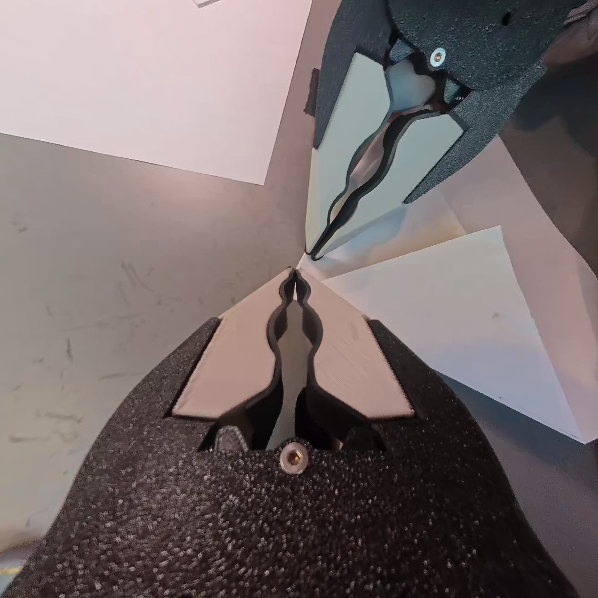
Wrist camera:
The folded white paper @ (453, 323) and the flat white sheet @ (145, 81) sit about thirty-one centimetres from each other.
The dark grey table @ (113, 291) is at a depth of seventeen centimetres.
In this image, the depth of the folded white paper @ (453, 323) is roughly seventeen centimetres.
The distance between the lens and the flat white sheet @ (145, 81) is twenty-one centimetres.
